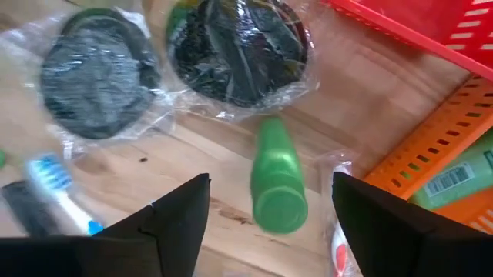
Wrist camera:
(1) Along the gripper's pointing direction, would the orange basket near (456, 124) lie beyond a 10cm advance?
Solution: no
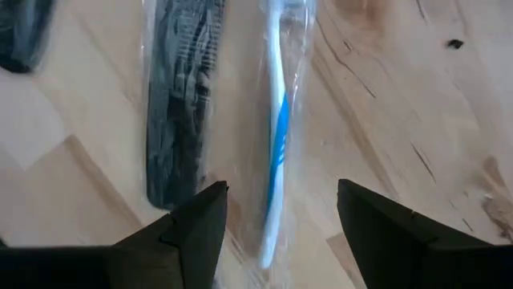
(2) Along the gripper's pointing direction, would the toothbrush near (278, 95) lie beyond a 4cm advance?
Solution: no
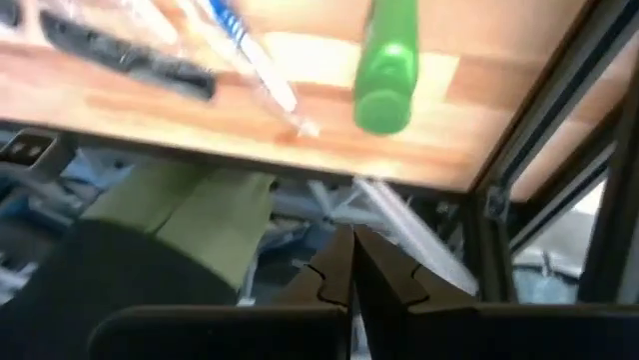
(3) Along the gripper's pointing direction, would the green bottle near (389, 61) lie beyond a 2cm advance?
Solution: yes
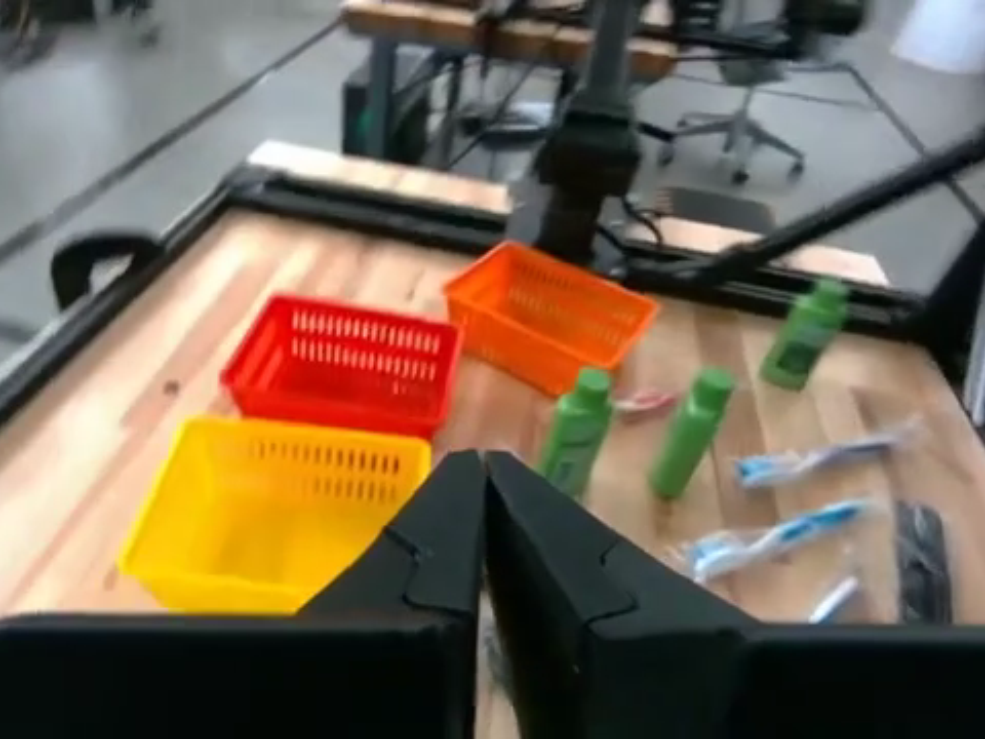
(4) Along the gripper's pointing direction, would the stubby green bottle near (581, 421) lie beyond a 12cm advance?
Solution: yes
